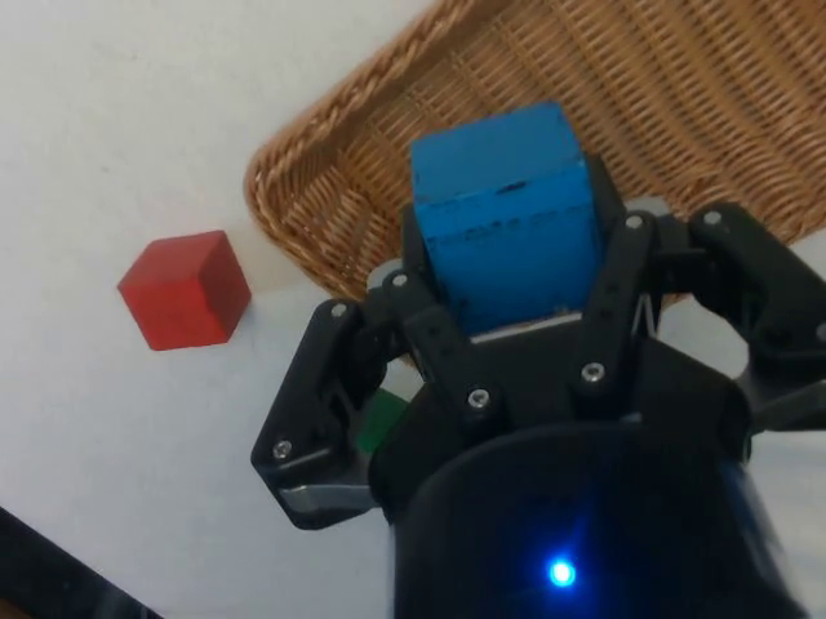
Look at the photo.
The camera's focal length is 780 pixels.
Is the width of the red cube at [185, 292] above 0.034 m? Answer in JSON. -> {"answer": true}
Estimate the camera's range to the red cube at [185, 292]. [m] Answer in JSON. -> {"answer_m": 0.437}
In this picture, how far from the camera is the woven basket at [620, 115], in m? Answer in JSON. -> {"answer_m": 0.390}
